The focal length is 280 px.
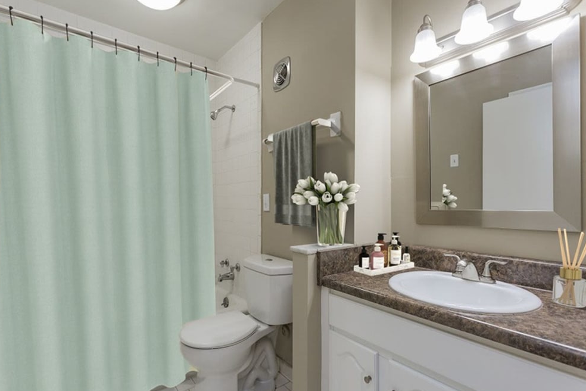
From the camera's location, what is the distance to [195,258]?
175 cm

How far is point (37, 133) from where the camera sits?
128 centimetres

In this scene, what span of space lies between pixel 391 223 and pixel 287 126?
3.02 ft

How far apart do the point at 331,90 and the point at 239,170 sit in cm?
117

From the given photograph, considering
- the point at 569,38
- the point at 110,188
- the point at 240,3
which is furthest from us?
the point at 240,3

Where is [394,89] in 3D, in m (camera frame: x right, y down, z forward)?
(0.57, -0.59, 1.60)

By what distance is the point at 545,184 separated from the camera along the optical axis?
3.58 ft

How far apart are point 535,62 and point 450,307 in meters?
1.02

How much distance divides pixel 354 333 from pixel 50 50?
6.16 ft

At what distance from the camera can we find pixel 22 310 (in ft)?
4.18

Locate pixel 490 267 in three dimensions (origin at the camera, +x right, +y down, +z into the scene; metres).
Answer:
(0.81, 0.30, 1.17)

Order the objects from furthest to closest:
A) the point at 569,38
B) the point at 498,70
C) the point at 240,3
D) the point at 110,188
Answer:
1. the point at 240,3
2. the point at 110,188
3. the point at 498,70
4. the point at 569,38

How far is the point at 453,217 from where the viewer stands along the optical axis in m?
1.35

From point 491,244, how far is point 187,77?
1844 mm

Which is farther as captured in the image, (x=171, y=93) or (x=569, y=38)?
(x=171, y=93)

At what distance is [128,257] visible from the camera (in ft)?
4.95

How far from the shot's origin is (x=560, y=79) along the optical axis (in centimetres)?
106

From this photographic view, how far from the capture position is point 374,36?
153cm

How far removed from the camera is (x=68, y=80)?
137 cm

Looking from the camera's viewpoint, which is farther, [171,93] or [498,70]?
[171,93]

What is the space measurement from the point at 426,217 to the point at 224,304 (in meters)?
1.71

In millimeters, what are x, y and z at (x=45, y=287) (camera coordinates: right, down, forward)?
(-1136, 422, 1295)

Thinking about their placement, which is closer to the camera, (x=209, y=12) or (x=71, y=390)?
(x=71, y=390)
